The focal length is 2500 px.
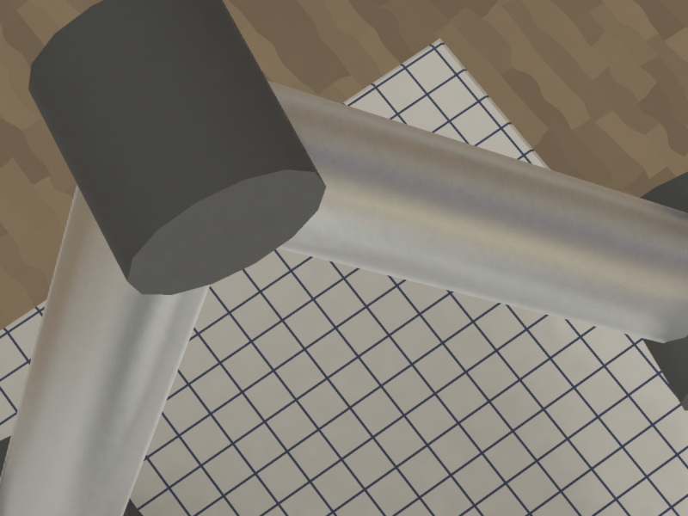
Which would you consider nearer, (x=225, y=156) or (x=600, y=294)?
(x=225, y=156)

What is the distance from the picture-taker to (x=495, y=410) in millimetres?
1091

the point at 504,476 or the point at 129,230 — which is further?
the point at 504,476

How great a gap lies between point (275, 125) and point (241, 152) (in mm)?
19

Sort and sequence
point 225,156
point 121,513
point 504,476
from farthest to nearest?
point 504,476 > point 121,513 > point 225,156

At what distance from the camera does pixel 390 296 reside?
1111mm

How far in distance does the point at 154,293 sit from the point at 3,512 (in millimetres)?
238

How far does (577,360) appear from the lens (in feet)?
3.606

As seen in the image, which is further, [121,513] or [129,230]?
[121,513]

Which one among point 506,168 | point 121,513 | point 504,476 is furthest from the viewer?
point 504,476

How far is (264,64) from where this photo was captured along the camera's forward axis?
1.903 m

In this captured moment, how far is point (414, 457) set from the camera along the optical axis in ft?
3.553

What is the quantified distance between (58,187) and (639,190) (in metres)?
0.432

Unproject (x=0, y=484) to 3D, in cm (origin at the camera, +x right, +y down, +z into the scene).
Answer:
(-12.8, 8.4, 93.3)

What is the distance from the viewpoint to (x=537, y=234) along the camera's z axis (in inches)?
31.65

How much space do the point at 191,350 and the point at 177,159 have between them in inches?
16.80

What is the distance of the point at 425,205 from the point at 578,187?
0.286ft

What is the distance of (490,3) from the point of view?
192.1 cm

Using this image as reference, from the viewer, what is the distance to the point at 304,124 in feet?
2.383

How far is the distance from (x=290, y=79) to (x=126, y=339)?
3.719 feet

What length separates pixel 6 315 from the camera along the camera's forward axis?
182.8cm

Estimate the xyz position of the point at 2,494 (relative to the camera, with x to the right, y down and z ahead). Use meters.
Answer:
(-0.126, 0.087, 0.925)

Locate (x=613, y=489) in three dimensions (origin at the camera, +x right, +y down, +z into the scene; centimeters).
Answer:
(11.6, 10.0, 107.7)
